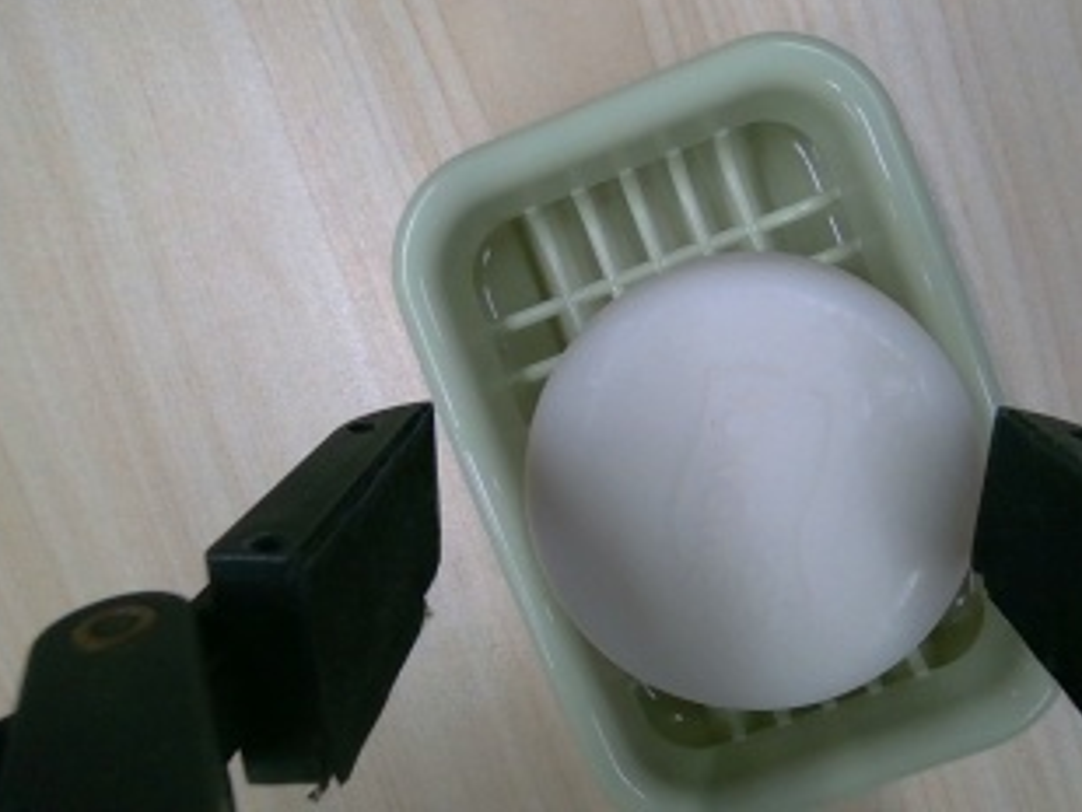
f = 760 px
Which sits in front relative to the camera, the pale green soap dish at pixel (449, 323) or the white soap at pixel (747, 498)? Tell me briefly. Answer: That's the white soap.
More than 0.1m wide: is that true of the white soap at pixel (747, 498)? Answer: no
